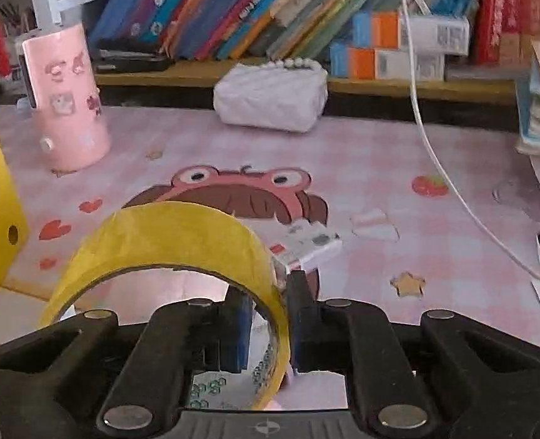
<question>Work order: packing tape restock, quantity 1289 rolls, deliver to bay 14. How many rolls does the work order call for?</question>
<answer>The work order calls for 1289 rolls.</answer>
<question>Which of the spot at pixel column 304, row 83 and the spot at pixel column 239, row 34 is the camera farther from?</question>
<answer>the spot at pixel column 239, row 34</answer>
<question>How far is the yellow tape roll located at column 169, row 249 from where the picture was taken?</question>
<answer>128 mm</answer>
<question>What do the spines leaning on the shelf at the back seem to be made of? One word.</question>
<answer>Paper</answer>
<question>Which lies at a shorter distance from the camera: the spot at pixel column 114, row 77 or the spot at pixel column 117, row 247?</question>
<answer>the spot at pixel column 117, row 247</answer>
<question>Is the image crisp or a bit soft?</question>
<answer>It's a bit soft, with fine details looking smeared.</answer>
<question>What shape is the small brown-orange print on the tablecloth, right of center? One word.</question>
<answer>Star</answer>
